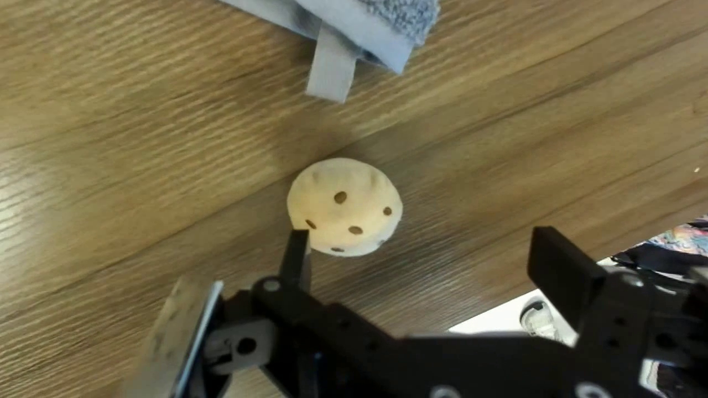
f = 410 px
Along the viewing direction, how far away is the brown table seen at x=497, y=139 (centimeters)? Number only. 22.5
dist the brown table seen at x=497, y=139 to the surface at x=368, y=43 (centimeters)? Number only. 10.5
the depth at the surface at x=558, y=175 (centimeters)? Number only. 24.9
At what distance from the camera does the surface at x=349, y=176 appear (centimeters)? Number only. 18.0
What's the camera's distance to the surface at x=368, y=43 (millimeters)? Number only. 155
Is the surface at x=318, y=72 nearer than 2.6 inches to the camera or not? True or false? false
